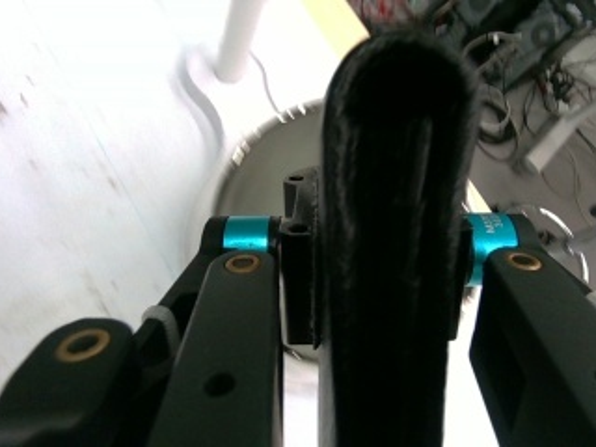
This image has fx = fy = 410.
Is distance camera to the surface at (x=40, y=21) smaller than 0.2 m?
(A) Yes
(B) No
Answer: (B)
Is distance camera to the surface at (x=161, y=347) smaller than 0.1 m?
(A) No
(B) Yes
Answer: (B)
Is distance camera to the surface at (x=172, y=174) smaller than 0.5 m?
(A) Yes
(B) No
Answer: (A)
